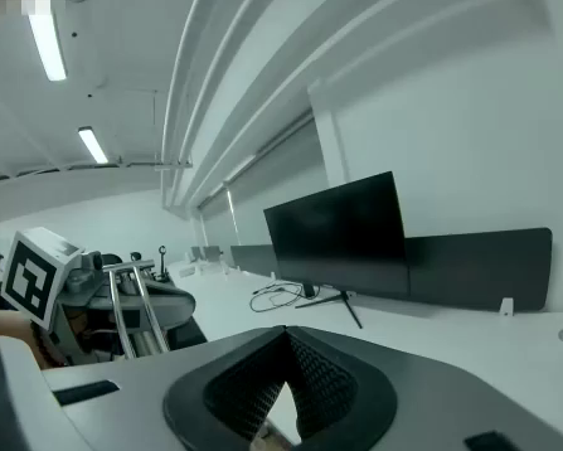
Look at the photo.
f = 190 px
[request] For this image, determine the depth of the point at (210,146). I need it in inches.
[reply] About 68.1 in
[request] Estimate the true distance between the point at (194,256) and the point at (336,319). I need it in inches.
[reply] About 131.3 in
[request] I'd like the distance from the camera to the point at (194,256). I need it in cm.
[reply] About 340.3 cm
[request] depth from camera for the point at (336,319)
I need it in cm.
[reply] About 63.3 cm
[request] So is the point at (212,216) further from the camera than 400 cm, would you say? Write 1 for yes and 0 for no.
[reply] 0
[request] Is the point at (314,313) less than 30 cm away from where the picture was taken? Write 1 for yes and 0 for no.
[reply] 0
